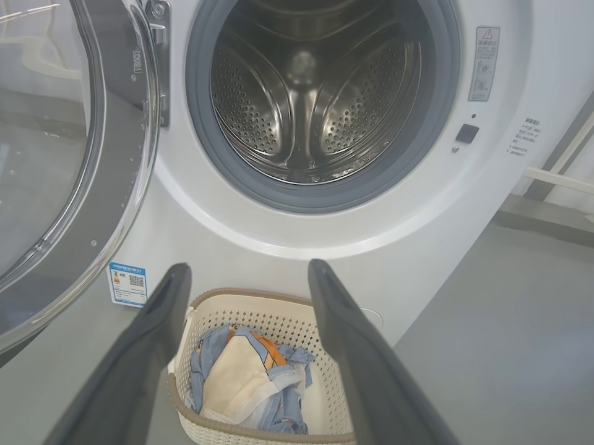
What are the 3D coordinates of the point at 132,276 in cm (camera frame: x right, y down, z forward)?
(-28.2, 9.5, 50.0)

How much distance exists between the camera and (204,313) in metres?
0.490

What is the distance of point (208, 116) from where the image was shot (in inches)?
14.82

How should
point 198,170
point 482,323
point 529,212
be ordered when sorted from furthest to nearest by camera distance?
point 529,212 → point 482,323 → point 198,170

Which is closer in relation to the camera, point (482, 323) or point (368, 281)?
point (368, 281)

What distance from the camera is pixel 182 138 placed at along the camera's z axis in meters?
0.386

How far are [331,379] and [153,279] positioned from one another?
1.132ft

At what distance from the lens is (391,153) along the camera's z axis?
42.8 cm

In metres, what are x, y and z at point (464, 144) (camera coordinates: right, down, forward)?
(0.212, -0.099, 0.412)

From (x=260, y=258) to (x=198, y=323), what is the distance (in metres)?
0.146

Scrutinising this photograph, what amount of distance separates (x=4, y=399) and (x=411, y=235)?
2.094 feet

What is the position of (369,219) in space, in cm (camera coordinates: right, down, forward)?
(10.6, -0.5, 47.1)

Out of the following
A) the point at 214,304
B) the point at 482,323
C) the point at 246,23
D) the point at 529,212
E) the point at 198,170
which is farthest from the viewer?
the point at 529,212

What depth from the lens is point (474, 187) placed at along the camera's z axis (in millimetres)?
428

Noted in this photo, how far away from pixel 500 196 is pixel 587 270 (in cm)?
112.6

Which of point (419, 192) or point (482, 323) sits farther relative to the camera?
point (482, 323)

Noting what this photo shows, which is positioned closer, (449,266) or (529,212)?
(449,266)

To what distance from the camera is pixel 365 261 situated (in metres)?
0.498

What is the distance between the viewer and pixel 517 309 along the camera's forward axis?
2.944 ft

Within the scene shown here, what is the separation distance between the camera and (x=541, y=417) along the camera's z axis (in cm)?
62.7

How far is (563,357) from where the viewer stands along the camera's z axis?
2.592 ft

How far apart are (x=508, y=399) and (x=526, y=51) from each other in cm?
63.0

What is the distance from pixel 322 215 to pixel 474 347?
0.531m
